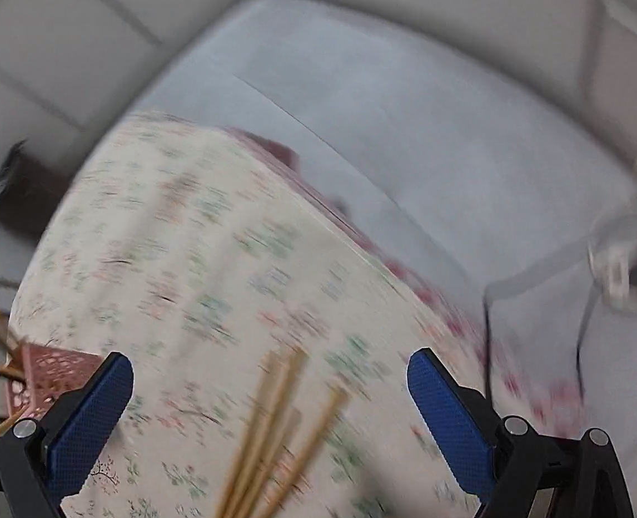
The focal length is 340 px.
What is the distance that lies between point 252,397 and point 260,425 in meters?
0.023

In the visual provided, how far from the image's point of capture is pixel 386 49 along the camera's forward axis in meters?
0.649

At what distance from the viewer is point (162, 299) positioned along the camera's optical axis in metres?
0.305

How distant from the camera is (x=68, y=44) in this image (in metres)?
0.700

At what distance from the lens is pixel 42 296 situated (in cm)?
39.8

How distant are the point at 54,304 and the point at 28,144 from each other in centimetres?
90.4

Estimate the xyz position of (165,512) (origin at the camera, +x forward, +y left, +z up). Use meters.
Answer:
(0.230, 0.132, -0.238)

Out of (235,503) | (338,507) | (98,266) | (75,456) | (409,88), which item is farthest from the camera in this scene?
(409,88)

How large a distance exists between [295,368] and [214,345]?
0.252 feet

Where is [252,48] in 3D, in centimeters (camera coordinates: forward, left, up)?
(84.4, 17.3, 61.0)

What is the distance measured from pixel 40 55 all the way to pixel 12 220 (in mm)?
549

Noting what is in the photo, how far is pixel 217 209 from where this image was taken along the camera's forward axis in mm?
314

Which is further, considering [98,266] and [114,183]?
[114,183]

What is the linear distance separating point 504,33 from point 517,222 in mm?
312

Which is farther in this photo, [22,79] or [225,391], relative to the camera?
[22,79]

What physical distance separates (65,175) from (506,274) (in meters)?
1.393

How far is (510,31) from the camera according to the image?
1.294 feet

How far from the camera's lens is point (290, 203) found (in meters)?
0.273

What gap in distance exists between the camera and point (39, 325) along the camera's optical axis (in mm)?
383

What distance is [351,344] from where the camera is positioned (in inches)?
8.90

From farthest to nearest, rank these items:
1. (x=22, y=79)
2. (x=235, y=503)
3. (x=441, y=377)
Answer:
(x=22, y=79), (x=235, y=503), (x=441, y=377)

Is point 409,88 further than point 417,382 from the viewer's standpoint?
Yes

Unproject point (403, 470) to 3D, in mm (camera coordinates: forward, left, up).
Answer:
(184, -59, -134)
